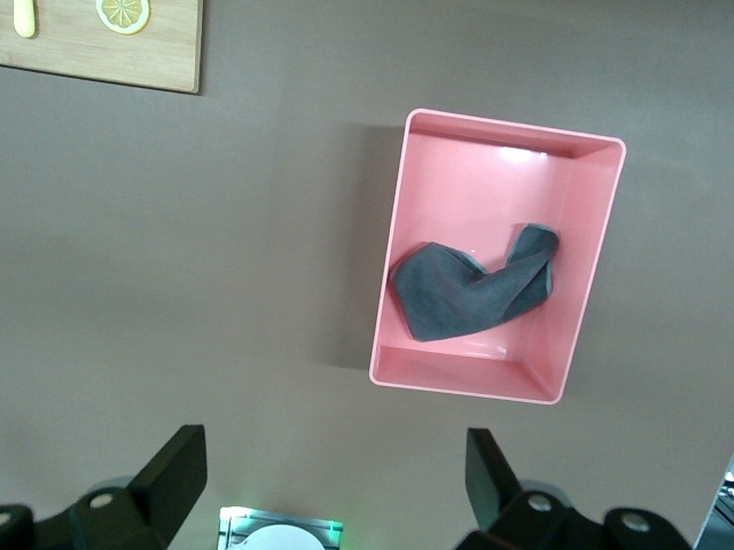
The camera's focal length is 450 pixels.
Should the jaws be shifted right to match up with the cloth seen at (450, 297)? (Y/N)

Y

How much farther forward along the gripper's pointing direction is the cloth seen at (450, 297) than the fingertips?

approx. 41.7 cm

